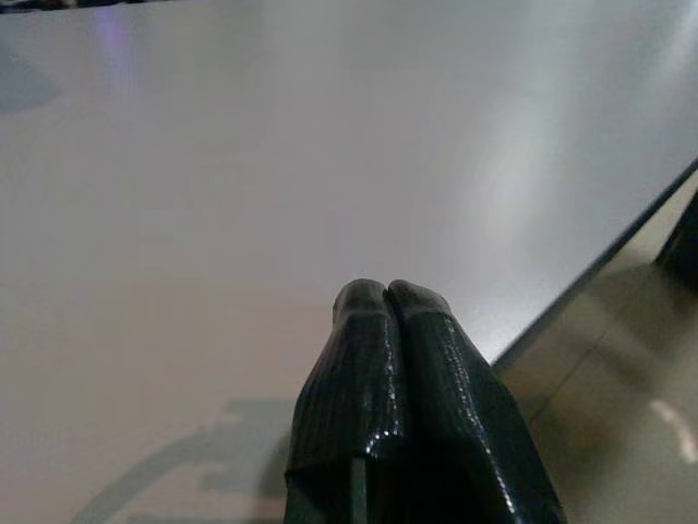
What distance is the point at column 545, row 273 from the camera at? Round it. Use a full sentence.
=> Relative to the camera, the point at column 545, row 273 sits at a depth of 16 centimetres.
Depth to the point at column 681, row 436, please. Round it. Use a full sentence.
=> The camera is separated from the point at column 681, row 436 by 88 centimetres.
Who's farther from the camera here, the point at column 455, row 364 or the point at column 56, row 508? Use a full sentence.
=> Between the point at column 455, row 364 and the point at column 56, row 508, the one lying at greater depth is the point at column 56, row 508.
